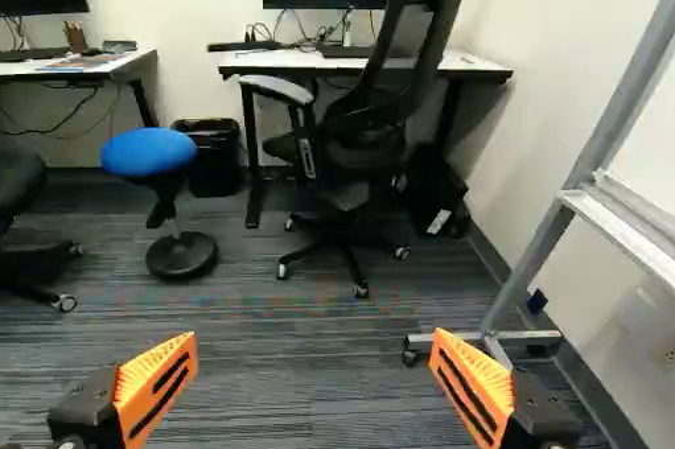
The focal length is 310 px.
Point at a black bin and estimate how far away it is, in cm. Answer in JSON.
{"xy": [213, 173], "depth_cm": 191.8}
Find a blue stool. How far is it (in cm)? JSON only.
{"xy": [152, 157], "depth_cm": 107.8}
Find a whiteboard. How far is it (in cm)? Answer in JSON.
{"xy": [666, 161], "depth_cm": 53.7}
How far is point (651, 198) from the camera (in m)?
0.565
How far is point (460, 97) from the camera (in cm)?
177.1
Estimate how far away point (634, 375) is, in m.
0.863
